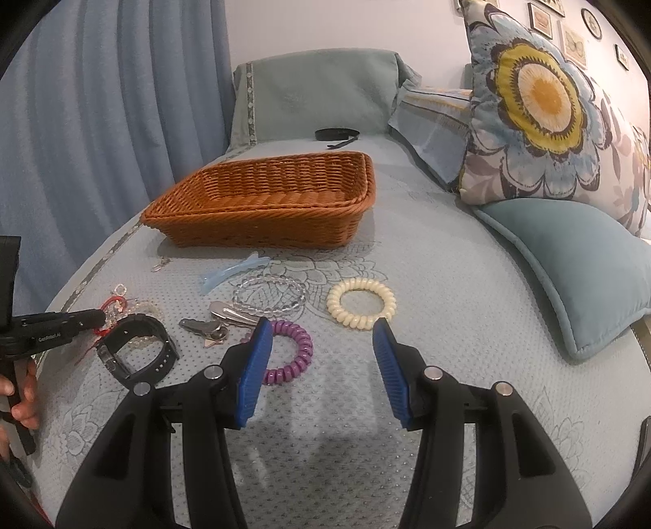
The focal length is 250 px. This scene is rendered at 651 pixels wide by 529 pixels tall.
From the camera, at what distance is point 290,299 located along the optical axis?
0.214m

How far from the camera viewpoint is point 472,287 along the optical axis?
0.716ft

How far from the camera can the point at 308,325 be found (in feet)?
0.624

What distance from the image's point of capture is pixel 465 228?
1.016 ft

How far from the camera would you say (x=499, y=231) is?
28.2 centimetres

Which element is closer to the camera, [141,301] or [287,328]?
[287,328]

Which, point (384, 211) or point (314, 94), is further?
point (314, 94)

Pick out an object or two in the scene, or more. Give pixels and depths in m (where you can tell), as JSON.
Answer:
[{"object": "cream coil tie", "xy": [360, 303]}, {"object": "purple coil tie", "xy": [289, 354]}, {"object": "curtain", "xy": [102, 122]}, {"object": "flowered pillow", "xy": [541, 102]}, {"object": "wicker basket", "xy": [265, 212], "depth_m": 0.216}, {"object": "blue clip", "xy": [232, 271], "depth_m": 0.237}]

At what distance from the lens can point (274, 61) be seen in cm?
87.3

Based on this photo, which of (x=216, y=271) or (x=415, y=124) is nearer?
(x=216, y=271)

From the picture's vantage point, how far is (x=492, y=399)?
2.38 inches

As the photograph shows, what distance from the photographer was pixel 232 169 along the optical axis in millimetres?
379

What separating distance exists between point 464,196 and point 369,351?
0.304 meters

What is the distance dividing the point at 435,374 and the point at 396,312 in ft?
0.398

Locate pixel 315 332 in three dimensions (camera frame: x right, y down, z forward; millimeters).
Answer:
(-6, 51, 184)

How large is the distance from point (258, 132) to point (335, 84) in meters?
0.418

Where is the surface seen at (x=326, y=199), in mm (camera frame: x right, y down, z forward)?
(4, -92, 344)

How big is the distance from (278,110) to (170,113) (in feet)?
1.634
